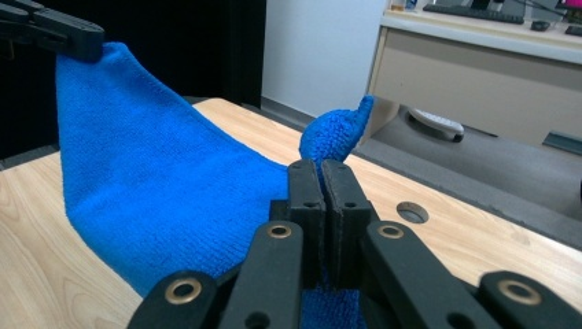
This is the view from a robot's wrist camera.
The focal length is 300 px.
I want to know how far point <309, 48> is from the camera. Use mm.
1723 millimeters
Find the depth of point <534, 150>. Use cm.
186.7 centimeters
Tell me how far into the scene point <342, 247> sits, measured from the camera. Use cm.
7.8 centimeters
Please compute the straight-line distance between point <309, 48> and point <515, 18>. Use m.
0.975 meters
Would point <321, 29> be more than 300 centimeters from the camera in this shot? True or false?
false
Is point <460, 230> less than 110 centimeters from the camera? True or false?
true
